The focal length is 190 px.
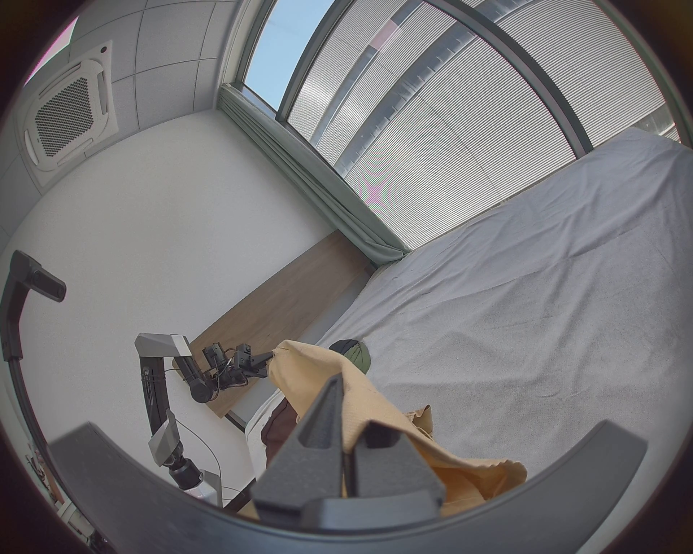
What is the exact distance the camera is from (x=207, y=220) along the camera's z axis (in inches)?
41.64

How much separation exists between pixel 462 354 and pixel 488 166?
1.06 metres

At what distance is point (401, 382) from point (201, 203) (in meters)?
1.54

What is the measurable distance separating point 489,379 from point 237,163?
6.398 feet

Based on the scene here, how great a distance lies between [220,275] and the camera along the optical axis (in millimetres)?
1011

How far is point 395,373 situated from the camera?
1.447 ft

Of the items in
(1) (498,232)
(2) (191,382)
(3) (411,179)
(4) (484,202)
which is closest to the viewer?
(2) (191,382)

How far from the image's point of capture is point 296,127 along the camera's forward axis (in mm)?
1319

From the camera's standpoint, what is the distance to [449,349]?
1.231ft

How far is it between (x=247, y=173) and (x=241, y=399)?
1.62 metres

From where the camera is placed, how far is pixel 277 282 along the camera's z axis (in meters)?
1.14

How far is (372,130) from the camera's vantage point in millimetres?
1029

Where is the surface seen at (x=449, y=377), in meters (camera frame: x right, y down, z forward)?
(0.207, 0.200, 0.315)

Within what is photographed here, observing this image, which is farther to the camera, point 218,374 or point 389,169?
point 389,169

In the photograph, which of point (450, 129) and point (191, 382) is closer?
point (191, 382)

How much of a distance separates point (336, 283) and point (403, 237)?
23.81 inches

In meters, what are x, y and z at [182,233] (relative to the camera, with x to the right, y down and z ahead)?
(-1.053, -0.282, 0.944)

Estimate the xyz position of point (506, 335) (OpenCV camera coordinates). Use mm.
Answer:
(313, 113, 283)

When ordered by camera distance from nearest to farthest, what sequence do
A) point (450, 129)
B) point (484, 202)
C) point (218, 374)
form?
point (218, 374) → point (450, 129) → point (484, 202)

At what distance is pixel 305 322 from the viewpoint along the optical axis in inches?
44.41

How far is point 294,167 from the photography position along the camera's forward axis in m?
1.33

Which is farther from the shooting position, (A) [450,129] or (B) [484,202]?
(B) [484,202]

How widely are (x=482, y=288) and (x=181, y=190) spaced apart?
178.6 centimetres
